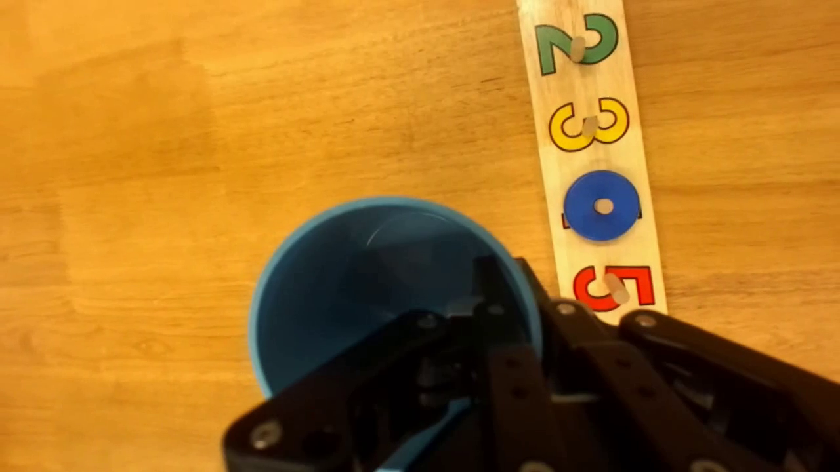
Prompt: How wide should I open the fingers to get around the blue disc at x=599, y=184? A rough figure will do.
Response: About 4 cm.

